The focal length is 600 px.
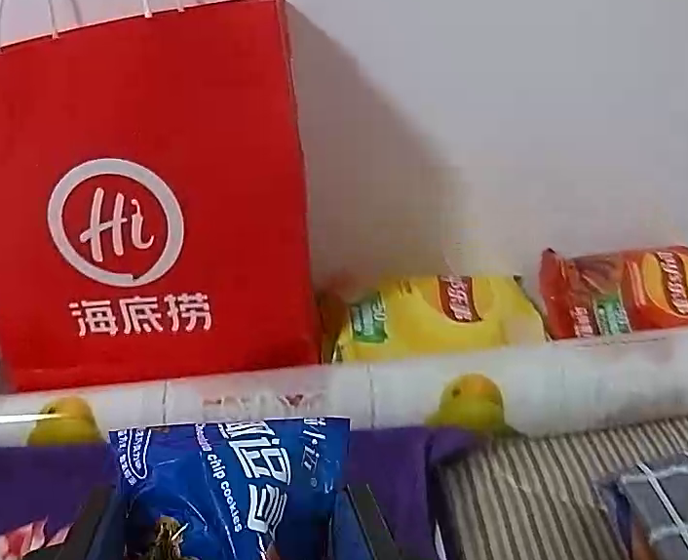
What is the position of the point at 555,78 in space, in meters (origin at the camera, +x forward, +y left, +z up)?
(0.431, -0.169, 0.157)

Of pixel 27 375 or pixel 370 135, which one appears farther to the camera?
pixel 370 135

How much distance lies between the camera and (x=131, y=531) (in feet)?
0.339

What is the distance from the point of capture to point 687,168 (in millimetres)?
475

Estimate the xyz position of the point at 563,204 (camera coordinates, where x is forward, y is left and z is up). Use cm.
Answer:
(48.4, -18.8, 6.6)

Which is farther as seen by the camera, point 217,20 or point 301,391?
point 301,391

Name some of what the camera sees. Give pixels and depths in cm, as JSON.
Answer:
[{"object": "blue cookie packet", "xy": [238, 512], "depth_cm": 10.6}, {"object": "yellow chip bag", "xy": [433, 317], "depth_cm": 42.6}, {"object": "orange chip bag", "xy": [637, 293], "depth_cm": 44.7}]

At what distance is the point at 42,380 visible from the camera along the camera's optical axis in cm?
38.5

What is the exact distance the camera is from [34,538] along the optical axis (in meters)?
0.271

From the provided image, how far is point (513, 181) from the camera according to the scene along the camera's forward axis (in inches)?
18.54

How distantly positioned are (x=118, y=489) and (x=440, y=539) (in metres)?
0.233

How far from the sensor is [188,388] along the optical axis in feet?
1.128

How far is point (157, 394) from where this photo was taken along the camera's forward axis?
339 millimetres

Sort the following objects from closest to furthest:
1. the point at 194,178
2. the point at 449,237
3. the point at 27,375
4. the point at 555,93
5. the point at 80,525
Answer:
the point at 80,525, the point at 194,178, the point at 27,375, the point at 555,93, the point at 449,237

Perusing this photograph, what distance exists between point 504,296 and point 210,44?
0.920 feet

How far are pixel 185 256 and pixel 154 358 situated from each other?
0.081m

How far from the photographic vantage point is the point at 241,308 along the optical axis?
1.209 ft

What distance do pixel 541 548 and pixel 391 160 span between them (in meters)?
0.291
